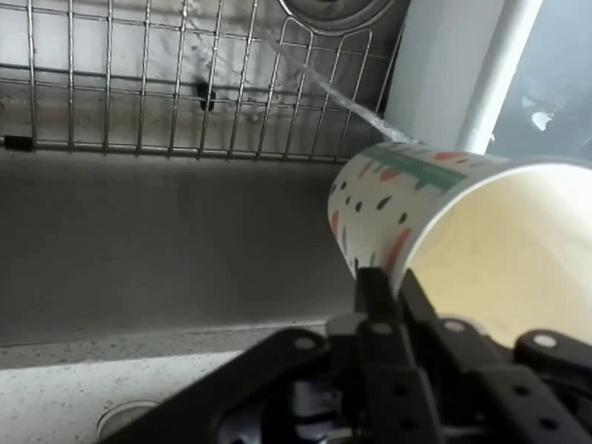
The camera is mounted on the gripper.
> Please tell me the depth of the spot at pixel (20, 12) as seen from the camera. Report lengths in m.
roughly 0.397 m
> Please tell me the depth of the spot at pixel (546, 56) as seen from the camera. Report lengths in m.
roughly 0.493 m
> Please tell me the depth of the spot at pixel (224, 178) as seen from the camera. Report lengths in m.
roughly 0.502 m
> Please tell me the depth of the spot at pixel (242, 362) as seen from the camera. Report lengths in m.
roughly 0.111 m
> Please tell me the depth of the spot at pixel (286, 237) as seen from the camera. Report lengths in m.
roughly 0.451 m
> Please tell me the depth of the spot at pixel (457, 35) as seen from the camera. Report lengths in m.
roughly 0.381 m
